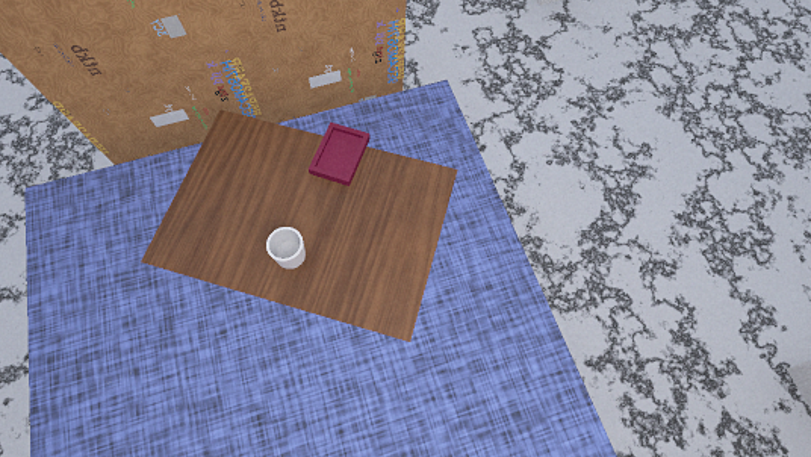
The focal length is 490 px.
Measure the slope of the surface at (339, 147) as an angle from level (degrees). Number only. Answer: 0
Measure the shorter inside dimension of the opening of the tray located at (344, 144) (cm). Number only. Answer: 5.5
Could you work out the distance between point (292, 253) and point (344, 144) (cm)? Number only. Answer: 20.7
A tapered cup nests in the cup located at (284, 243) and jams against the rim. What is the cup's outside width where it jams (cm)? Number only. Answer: 4.6
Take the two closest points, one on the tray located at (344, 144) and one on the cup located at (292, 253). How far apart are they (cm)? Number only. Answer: 11.6
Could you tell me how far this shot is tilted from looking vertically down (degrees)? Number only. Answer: 23
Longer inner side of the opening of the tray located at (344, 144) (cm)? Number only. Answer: 8.1
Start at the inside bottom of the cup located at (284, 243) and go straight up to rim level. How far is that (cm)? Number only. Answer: 3.9
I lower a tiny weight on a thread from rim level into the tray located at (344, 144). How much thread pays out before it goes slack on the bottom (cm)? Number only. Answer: 0.8
